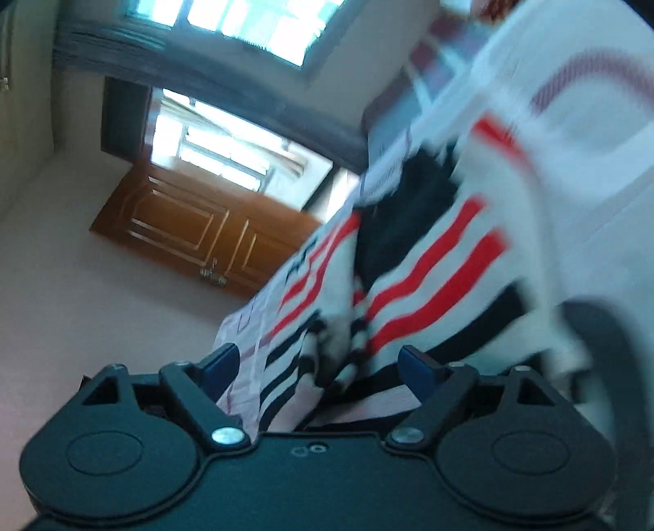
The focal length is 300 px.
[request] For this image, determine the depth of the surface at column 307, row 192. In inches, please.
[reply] About 143.5 in.
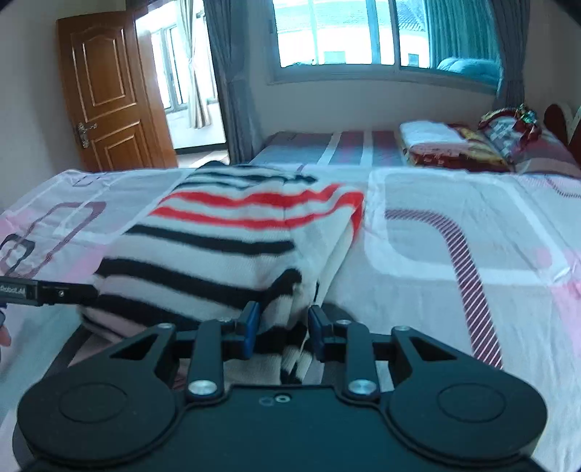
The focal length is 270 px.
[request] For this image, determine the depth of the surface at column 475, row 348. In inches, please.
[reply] About 5.8 in.
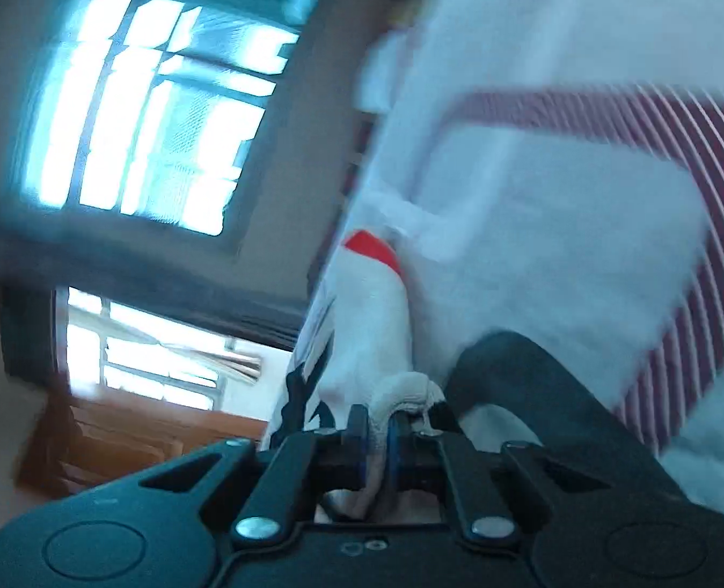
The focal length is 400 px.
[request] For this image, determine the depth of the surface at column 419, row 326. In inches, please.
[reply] About 7.6 in.
